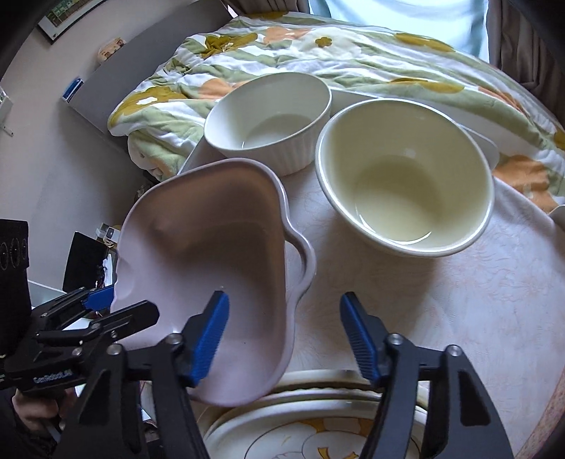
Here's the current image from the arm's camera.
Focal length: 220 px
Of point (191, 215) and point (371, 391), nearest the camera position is point (371, 391).
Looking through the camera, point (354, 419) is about 8.9cm away.
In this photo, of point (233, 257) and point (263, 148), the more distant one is point (233, 257).
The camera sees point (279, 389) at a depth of 9.8cm.
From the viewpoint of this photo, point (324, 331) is 13.7cm away.
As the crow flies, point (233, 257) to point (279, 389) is 10.7cm.
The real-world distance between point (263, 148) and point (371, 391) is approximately 15.7cm.
